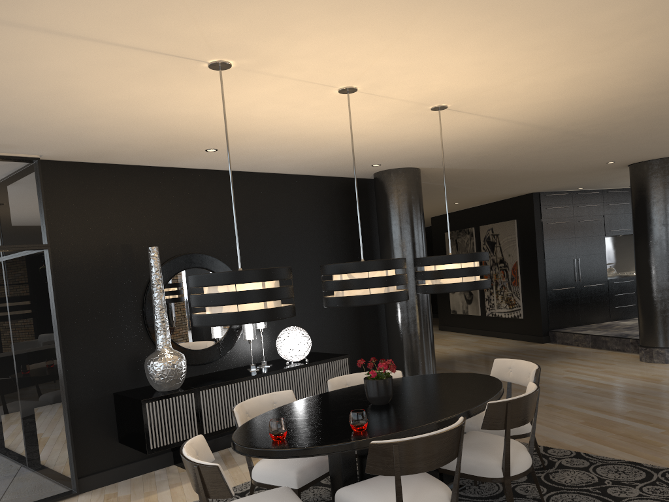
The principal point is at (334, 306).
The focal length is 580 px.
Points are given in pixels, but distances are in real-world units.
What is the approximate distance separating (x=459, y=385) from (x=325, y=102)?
211cm

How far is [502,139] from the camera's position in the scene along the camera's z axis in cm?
547

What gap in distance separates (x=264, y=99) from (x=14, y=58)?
4.59 ft

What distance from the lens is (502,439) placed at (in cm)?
379

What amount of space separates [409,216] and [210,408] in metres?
3.16

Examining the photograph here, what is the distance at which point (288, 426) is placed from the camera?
3.32 m

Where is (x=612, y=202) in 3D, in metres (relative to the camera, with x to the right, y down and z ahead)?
(5.26, -1.97, 10.92)

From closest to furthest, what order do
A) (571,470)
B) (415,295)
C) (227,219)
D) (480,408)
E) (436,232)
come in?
(480,408) < (571,470) < (227,219) < (415,295) < (436,232)

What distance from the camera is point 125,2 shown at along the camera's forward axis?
2.23 metres

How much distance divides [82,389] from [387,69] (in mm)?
3496

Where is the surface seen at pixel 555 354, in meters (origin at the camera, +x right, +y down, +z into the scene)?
(3.55, 0.77, 9.25)

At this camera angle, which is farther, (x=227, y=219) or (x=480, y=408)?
(x=227, y=219)

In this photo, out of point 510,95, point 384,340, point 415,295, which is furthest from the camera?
point 384,340

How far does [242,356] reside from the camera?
583cm

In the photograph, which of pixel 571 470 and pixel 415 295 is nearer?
pixel 571 470

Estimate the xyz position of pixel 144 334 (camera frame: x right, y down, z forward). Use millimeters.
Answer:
(-1697, 251, 5156)

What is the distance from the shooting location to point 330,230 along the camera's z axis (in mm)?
6642

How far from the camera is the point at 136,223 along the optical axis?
5.12 m

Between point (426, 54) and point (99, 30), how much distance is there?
162cm

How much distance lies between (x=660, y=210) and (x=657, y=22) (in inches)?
214

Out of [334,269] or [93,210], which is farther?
[93,210]

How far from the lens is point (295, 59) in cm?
298

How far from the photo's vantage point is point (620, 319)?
11081 millimetres
